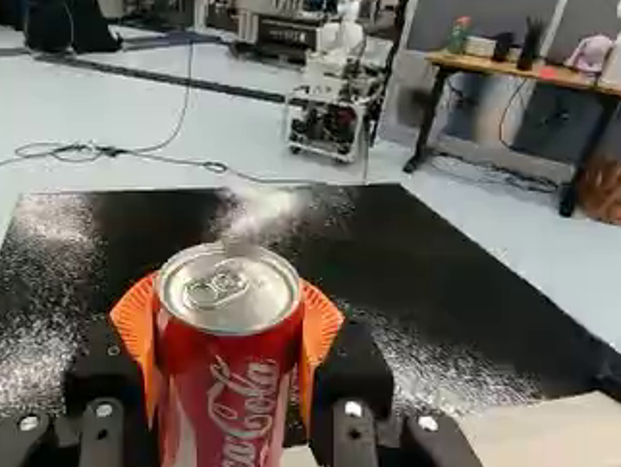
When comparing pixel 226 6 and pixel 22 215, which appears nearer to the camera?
pixel 22 215

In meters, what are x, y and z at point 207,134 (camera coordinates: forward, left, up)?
(3.127, 0.714, 0.687)

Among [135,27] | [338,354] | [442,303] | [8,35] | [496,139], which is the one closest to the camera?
[338,354]

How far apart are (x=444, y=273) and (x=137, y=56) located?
558.7 centimetres

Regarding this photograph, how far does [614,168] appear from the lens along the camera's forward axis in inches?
113.27

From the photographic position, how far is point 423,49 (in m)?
3.344

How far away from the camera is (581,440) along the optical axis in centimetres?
31.1

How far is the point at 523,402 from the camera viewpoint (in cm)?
33.3

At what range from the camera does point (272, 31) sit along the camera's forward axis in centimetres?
591.5

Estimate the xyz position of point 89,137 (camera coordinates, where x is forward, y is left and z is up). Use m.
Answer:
(2.734, 1.391, 0.603)

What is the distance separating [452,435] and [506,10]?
348.8 cm

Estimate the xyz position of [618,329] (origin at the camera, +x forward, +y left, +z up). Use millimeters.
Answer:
(1964, -1146, -360)

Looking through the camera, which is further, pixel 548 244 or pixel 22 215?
pixel 548 244

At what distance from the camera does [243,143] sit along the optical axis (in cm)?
312.0

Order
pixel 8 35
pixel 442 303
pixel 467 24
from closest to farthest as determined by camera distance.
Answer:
pixel 442 303 < pixel 467 24 < pixel 8 35

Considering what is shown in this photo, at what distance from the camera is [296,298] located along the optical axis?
17.6 cm

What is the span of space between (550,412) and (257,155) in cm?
276.0

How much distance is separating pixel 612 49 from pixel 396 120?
132.3cm

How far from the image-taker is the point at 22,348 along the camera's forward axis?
12.18 inches

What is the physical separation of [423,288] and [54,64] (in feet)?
16.496

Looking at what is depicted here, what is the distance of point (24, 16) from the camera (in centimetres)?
559.0

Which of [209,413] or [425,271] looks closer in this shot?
[209,413]

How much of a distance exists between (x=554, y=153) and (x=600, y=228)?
0.685 metres
